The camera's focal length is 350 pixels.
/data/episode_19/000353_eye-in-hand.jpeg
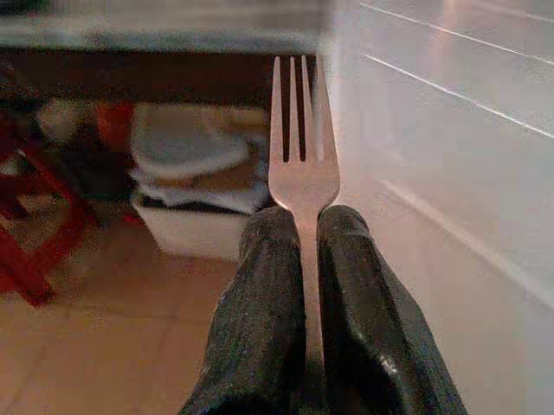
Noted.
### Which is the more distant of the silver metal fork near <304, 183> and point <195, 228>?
point <195, 228>

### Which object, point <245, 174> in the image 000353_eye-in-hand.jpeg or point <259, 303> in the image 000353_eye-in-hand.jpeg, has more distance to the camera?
point <245, 174> in the image 000353_eye-in-hand.jpeg

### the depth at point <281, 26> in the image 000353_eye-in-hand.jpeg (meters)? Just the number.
0.364

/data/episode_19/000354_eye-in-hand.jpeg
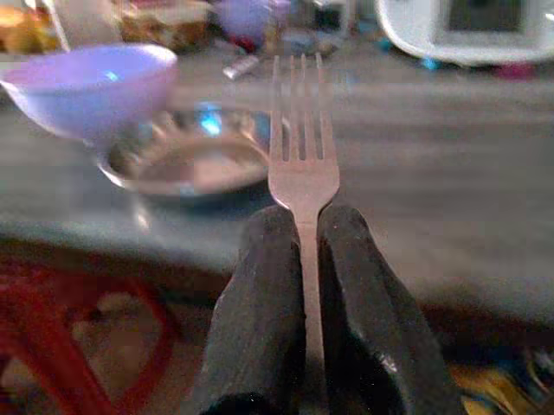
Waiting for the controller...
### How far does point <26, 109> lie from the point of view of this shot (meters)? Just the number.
0.300

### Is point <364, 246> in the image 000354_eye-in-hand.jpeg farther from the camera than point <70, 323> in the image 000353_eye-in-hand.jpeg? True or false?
False.

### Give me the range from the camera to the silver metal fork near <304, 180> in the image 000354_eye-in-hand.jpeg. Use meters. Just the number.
0.115

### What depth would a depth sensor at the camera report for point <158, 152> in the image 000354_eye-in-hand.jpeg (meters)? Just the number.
0.302

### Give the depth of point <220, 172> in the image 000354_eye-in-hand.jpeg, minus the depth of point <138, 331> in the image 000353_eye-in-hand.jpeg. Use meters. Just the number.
-0.602

